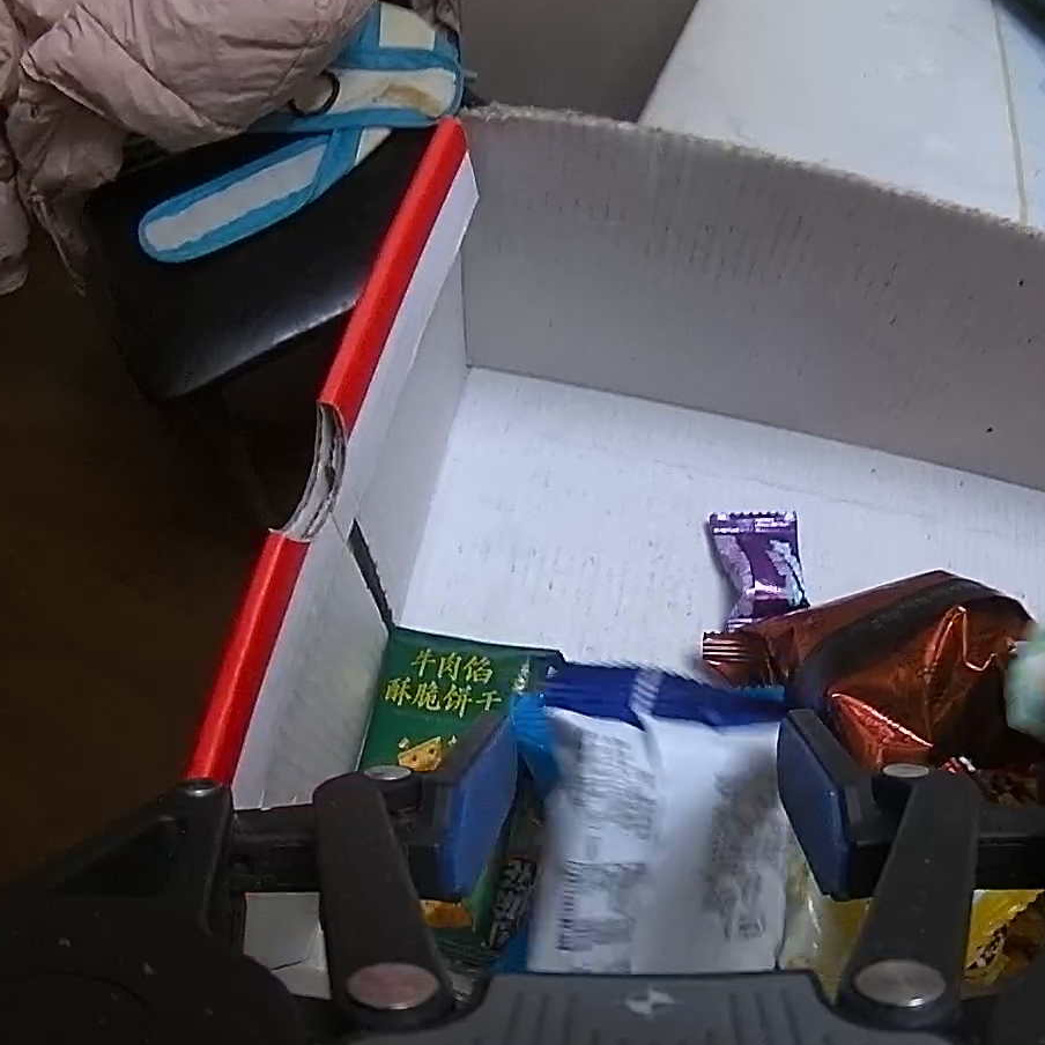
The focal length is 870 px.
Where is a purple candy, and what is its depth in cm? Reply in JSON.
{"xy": [756, 558], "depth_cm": 26.3}
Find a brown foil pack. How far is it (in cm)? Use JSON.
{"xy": [901, 668], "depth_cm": 19.9}
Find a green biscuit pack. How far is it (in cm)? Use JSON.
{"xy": [438, 697], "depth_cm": 21.8}
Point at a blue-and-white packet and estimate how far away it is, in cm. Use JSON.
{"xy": [658, 842], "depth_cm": 15.0}
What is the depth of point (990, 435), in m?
0.28
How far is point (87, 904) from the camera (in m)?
0.06
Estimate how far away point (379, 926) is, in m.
0.07
